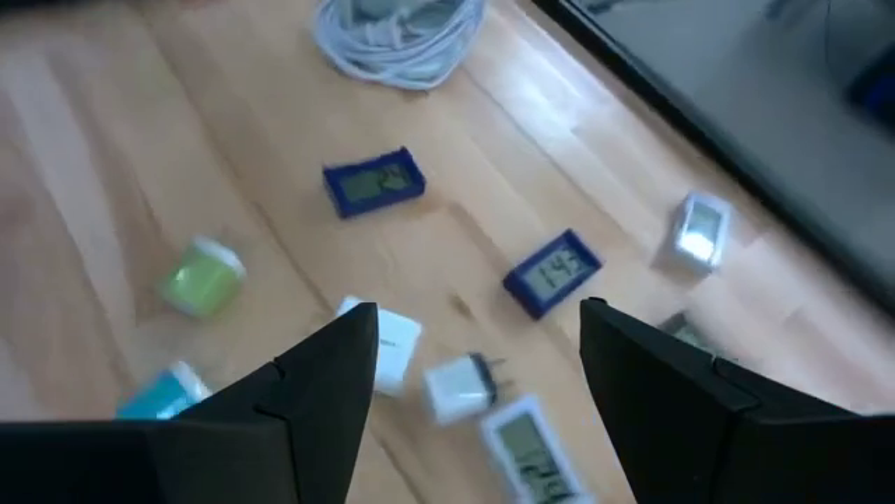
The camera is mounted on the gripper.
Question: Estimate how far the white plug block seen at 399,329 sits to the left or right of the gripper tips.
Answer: Roughly 3.5 cm left.

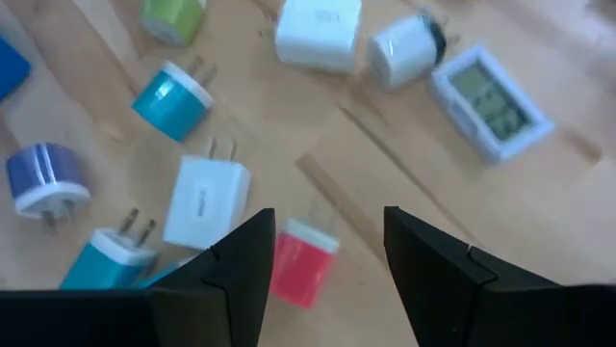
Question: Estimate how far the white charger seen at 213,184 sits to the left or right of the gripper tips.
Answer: Roughly 5.9 cm left.

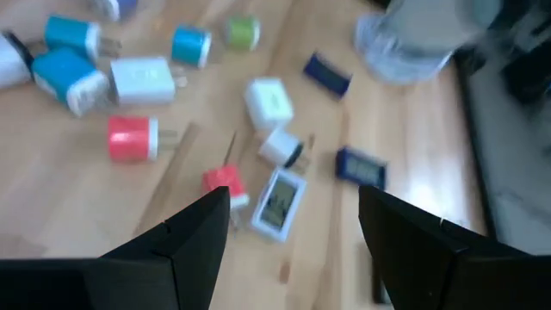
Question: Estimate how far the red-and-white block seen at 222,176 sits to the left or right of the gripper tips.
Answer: Roughly 5.1 cm left.

